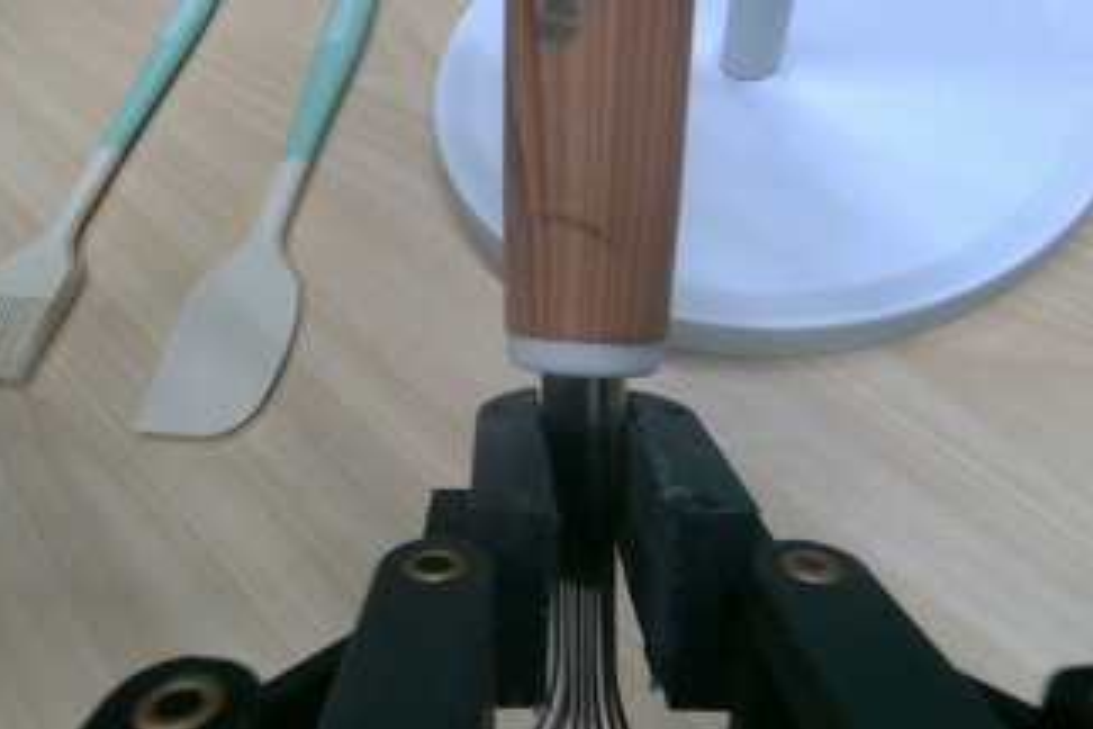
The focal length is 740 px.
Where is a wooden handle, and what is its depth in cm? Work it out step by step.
Location: (598, 52)
Edge pixels: (507, 172), (679, 172)
Span in the image = 679 - 507 = 172 px
Physical span ~ 2.0 cm
Depth = focal length * physical span / span in the image = 740 * 2.0 / 172 = 8.6 cm
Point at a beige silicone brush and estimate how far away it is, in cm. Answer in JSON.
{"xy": [32, 285], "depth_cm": 24.2}
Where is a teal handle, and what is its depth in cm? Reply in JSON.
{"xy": [139, 92], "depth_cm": 28.6}
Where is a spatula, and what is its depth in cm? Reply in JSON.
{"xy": [224, 352], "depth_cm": 22.4}
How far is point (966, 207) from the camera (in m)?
0.197
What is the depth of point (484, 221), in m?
0.220
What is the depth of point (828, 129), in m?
0.218
